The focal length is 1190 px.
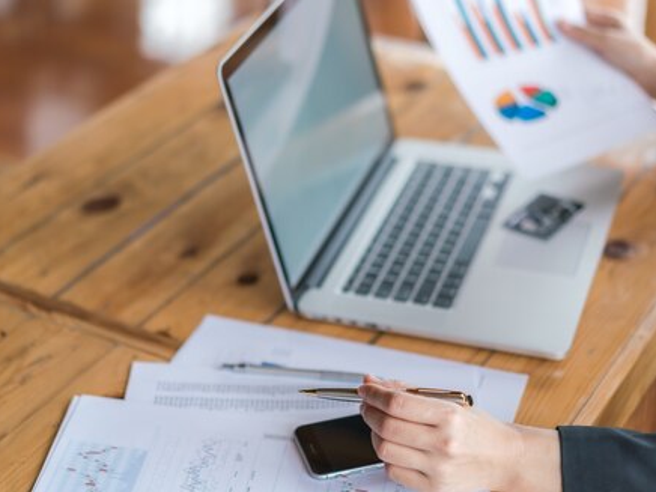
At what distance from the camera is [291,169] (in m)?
1.25

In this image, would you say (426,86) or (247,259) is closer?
(247,259)

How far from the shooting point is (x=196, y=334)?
1.18 meters

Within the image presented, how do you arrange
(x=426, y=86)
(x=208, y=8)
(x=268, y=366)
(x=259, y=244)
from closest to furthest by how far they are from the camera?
(x=268, y=366) < (x=259, y=244) < (x=426, y=86) < (x=208, y=8)

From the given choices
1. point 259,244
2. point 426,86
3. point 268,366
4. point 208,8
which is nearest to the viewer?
point 268,366

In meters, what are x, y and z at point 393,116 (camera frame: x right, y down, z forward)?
(0.09, -0.17, 1.62)

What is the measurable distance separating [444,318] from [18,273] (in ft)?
1.48

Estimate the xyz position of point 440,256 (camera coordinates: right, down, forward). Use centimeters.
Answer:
(12, 1, 131)

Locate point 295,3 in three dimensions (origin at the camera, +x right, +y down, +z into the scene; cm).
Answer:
(-4, -26, 129)

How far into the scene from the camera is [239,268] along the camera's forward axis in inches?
51.0

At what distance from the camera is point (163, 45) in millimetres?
3314

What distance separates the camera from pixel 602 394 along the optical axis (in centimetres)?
111

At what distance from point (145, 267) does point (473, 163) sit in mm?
453

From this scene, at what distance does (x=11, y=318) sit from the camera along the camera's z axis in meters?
1.19

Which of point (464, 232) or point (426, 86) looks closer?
point (464, 232)

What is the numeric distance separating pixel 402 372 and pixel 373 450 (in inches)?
5.2

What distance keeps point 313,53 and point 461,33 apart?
0.18 meters

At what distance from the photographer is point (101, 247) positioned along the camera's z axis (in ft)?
4.31

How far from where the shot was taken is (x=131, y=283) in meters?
1.25

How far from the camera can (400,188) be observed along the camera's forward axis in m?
1.43

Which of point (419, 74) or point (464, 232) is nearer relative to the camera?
point (464, 232)

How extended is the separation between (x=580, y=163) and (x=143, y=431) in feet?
2.31

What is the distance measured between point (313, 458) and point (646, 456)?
282mm
